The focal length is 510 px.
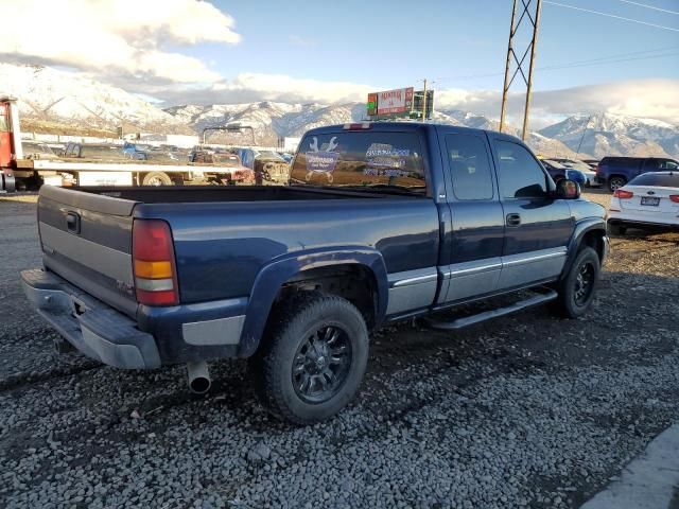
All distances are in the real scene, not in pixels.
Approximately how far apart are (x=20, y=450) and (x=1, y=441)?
0.17m

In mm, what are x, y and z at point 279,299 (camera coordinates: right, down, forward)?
(-369, 278, 3133)

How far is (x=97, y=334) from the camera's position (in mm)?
2566

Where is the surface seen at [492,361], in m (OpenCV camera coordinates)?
(1.30, 0.90, 4.31)

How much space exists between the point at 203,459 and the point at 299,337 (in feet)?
2.76

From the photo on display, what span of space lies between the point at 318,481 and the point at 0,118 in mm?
18838

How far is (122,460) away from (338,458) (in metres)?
1.17

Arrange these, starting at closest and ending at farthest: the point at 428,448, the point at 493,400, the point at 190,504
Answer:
the point at 190,504
the point at 428,448
the point at 493,400

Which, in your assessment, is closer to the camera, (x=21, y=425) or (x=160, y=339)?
(x=160, y=339)

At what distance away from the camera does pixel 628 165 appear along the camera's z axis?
26.1 metres

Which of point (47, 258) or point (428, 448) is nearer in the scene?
point (428, 448)

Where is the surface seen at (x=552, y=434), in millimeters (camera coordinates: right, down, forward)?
(1338, 1131, 3199)

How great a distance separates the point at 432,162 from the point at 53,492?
3057mm

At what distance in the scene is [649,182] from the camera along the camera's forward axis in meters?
10.7

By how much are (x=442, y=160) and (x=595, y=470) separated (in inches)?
88.7

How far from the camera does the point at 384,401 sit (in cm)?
353

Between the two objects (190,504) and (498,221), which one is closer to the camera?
(190,504)

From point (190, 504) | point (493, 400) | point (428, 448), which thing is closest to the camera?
point (190, 504)

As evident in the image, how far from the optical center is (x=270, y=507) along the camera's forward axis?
2439 mm

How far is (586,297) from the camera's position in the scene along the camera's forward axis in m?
5.69

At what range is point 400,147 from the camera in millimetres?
3947

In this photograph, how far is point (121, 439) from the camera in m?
2.92

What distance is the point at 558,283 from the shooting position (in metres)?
5.35
